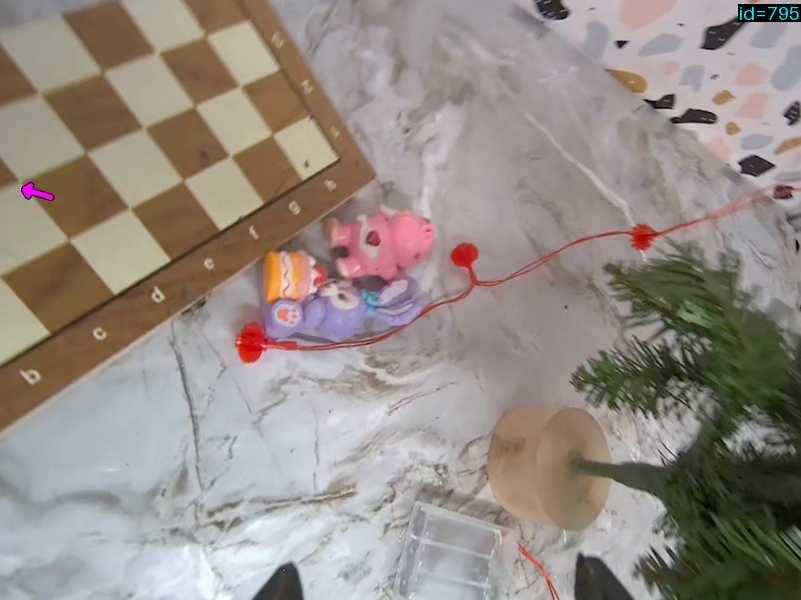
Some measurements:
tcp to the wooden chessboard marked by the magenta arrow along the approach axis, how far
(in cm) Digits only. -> 12.3
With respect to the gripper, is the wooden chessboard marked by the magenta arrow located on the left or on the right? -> left
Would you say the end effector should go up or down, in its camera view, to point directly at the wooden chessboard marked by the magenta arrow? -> up
